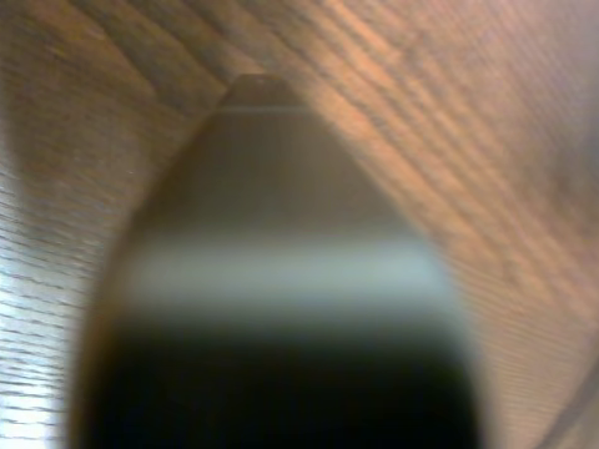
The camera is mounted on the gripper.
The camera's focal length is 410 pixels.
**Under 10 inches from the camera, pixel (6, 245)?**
yes

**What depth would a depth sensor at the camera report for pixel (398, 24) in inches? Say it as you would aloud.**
seven inches

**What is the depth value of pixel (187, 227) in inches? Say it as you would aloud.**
six inches

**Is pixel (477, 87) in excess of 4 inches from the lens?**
yes

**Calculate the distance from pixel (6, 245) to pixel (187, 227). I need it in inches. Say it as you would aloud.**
two inches

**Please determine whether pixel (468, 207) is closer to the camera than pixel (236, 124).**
no

